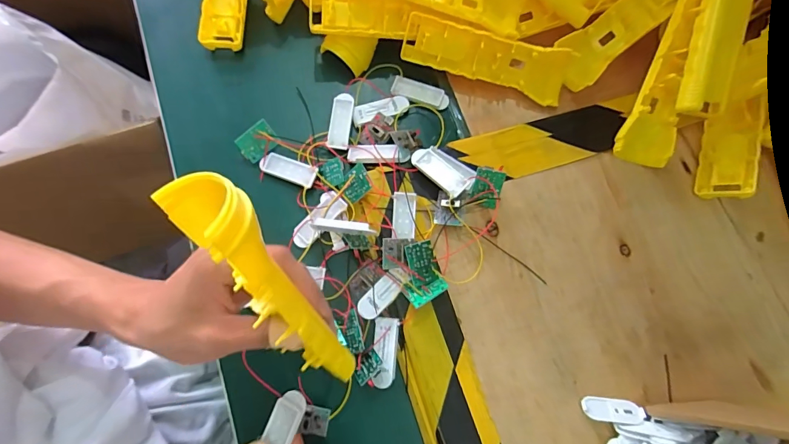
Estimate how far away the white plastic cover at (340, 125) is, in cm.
39.7
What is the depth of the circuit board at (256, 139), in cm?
39.0
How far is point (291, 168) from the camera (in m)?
0.384
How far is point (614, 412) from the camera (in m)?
0.333
